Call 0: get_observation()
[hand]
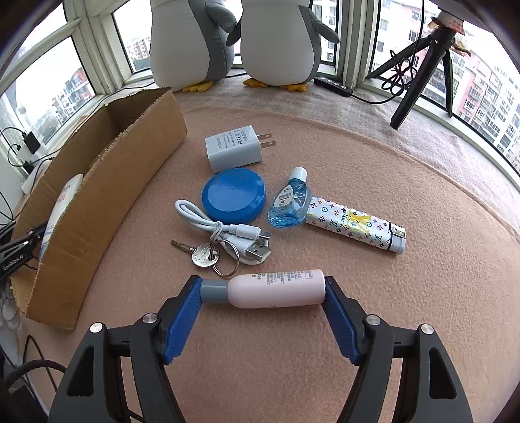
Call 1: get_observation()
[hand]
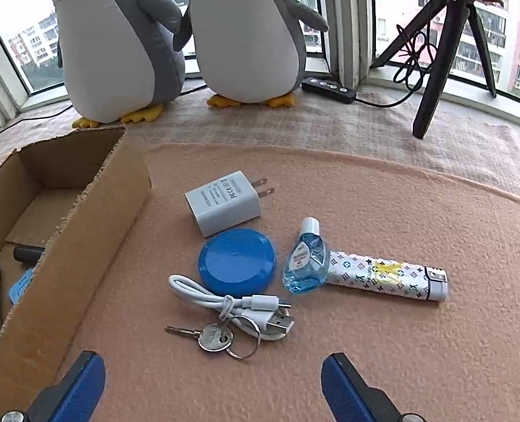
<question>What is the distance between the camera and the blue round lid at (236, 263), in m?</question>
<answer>roughly 0.193 m</answer>
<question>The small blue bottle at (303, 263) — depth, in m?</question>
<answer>roughly 0.179 m</answer>
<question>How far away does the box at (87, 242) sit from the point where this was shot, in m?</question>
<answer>roughly 0.182 m</answer>
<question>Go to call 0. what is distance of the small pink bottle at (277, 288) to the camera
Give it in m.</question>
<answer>roughly 0.104 m</answer>
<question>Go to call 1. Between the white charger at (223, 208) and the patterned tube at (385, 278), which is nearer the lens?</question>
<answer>the patterned tube</answer>
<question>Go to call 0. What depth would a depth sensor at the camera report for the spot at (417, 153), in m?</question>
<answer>roughly 0.181 m</answer>
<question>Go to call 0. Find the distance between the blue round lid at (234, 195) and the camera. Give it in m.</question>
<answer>roughly 0.146 m</answer>
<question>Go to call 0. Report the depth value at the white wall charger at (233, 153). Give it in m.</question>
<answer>roughly 0.161 m</answer>
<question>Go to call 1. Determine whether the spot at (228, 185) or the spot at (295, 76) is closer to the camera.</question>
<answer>the spot at (228, 185)</answer>
